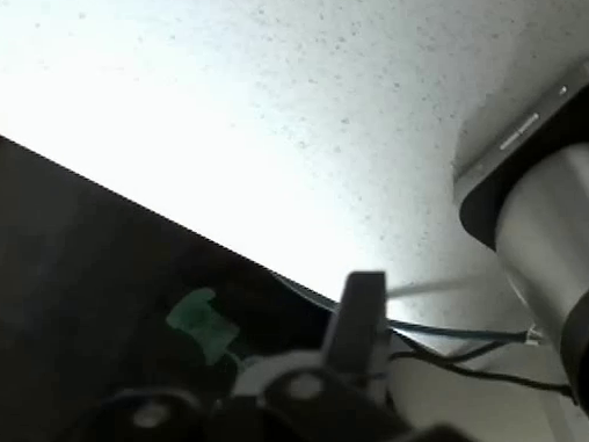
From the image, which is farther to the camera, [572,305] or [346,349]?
[572,305]

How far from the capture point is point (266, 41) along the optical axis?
60.3cm

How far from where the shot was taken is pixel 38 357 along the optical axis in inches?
50.22

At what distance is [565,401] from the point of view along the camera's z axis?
0.805m

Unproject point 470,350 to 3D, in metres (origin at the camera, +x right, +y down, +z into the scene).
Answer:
(0.165, 0.123, 0.788)

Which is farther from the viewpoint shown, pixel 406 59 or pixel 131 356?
pixel 131 356

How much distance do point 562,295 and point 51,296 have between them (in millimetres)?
830

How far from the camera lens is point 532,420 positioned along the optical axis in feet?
2.825

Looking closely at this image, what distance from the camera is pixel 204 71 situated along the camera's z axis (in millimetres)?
614

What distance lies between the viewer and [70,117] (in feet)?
2.073

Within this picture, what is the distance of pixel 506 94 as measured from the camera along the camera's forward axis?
0.637 metres

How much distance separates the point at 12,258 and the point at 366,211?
2.090ft

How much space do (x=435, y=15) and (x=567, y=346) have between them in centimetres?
24.9

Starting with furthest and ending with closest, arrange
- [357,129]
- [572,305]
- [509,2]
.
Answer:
1. [357,129]
2. [509,2]
3. [572,305]

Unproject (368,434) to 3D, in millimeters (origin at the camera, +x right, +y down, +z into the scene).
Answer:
(9, 26, 105)

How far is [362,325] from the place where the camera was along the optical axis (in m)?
0.136

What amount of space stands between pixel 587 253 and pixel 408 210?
182 millimetres

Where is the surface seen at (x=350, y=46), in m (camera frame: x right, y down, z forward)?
(0.041, -0.124, 0.608)

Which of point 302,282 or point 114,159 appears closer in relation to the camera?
point 114,159

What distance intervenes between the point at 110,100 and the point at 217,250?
55.3cm

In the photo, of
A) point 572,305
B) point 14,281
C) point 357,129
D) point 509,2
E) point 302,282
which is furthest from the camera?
point 14,281

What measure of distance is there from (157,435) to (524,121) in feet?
1.878

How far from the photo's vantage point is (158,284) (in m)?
1.205
